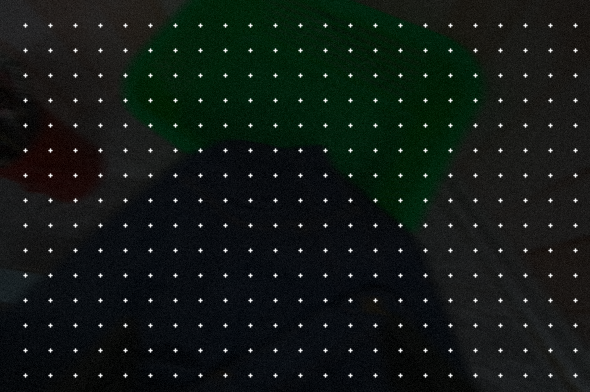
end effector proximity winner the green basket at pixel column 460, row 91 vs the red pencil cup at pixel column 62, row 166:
The green basket
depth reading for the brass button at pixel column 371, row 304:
26.4 cm
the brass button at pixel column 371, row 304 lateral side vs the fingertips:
Right
